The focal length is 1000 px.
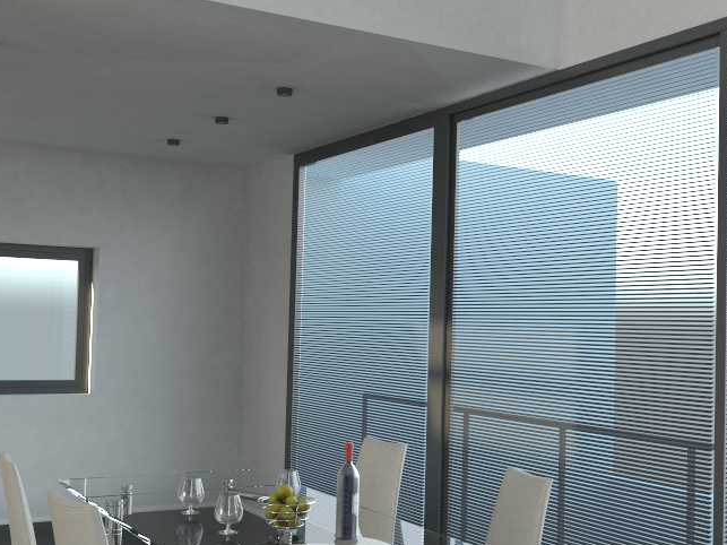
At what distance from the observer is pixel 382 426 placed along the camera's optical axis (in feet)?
19.9

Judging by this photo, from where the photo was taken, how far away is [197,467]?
787 centimetres

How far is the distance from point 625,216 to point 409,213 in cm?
181

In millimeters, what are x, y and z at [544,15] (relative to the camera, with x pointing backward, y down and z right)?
(-4699, -1209, 851)

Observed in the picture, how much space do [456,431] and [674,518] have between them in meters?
1.59

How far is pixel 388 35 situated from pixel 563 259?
4.33 ft

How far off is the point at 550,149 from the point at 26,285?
4394mm

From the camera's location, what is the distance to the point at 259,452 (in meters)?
7.65

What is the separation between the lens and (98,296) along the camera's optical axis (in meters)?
7.56

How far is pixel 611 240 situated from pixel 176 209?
4339 millimetres

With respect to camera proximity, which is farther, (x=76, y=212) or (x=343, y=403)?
(x=76, y=212)

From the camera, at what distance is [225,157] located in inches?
300

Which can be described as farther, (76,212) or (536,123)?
(76,212)

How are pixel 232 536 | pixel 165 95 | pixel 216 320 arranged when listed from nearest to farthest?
1. pixel 232 536
2. pixel 165 95
3. pixel 216 320

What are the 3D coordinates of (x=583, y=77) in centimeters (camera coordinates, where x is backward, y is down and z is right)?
(-461, -90, 102)

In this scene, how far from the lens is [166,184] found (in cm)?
783

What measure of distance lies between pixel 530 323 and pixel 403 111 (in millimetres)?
1623

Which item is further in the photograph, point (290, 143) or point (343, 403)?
point (290, 143)

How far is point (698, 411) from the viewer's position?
3.86m

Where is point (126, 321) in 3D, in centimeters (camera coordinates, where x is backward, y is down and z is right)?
(-764, 37, -179)

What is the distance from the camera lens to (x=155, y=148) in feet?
24.0

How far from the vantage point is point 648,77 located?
4243 mm

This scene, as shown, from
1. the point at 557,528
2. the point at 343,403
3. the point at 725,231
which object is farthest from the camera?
the point at 343,403
